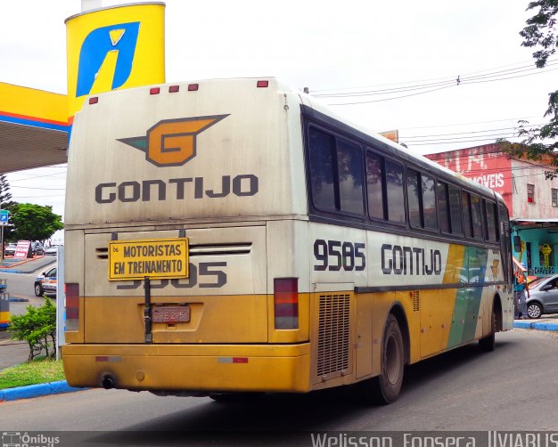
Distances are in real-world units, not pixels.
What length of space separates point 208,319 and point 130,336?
852 mm

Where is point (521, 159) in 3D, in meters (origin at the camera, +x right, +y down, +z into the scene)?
(13.26, -3.48, 42.08)

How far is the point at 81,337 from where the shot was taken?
7.72m

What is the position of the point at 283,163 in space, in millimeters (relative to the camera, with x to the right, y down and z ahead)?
(37, -559, 7165)

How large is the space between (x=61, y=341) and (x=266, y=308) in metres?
7.23

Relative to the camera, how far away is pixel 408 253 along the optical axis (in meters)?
10.2

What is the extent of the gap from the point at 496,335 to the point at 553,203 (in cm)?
2821

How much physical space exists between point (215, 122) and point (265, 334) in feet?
6.88

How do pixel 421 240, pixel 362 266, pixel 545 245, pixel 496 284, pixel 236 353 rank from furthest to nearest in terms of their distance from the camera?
pixel 545 245, pixel 496 284, pixel 421 240, pixel 362 266, pixel 236 353

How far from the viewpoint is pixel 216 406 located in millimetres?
9708

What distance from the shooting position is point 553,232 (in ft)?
132

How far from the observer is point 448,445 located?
6944 millimetres

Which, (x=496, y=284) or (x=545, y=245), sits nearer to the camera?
(x=496, y=284)

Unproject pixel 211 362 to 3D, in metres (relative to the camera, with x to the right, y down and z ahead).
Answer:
(-0.62, 1.29, 7.12)

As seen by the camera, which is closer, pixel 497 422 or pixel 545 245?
pixel 497 422

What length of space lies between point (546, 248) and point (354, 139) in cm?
3360

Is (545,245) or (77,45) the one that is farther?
(545,245)

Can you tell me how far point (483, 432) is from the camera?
7459 mm

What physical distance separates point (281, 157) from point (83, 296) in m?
2.48

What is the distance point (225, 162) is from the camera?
737cm

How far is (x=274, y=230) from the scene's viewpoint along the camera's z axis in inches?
279

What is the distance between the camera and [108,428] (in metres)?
8.38

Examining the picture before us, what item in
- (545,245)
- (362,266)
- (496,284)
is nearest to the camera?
(362,266)
